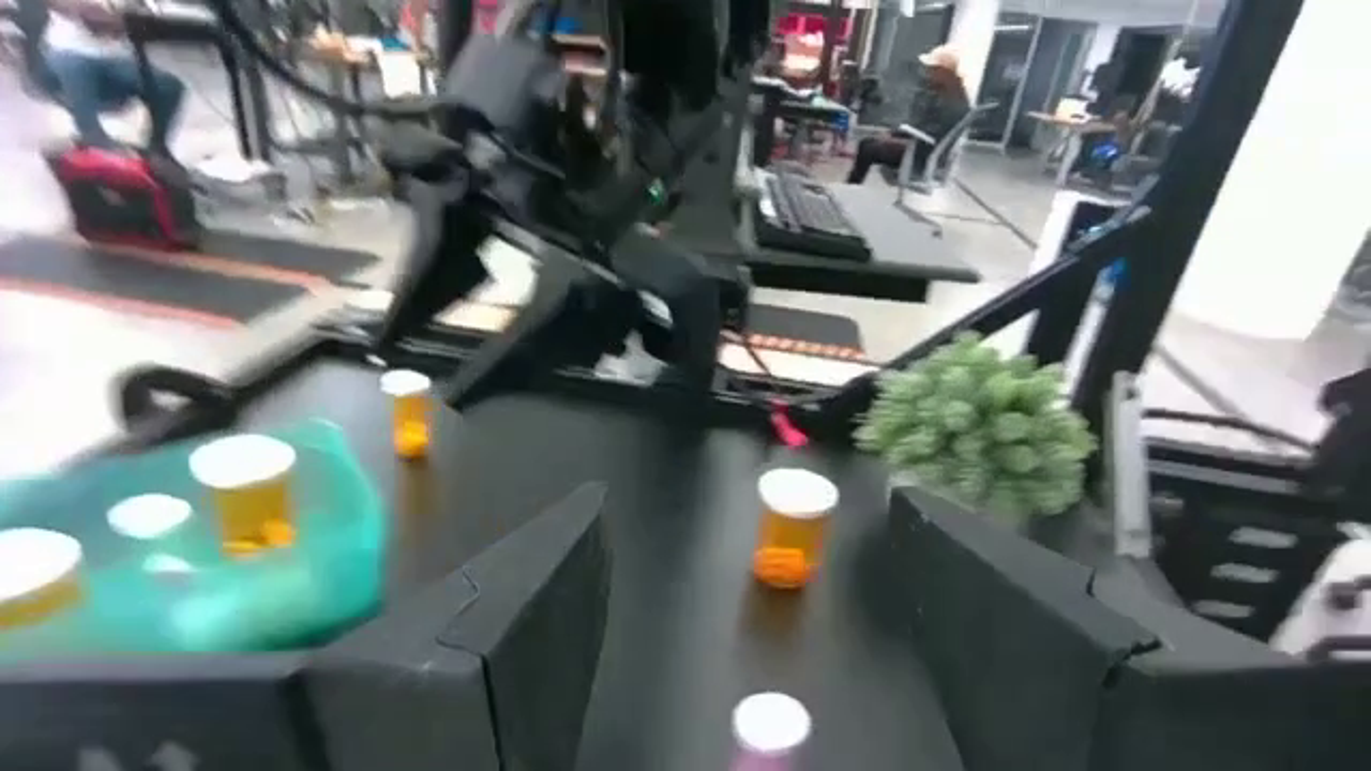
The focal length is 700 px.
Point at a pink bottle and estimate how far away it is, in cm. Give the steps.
Position in the image: (765, 727)
Endpoints: (733, 731), (810, 731)
Span in pixels = 810 - 733 = 77 px
True span: about 3.1 cm
Distance from the camera = focal length * true span / span in pixels = 700 * 3.1 / 77 = 28.2 cm
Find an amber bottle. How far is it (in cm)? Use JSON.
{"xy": [793, 525], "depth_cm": 42.2}
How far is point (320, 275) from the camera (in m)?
2.989
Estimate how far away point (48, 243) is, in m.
2.979
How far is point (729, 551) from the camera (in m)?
0.469
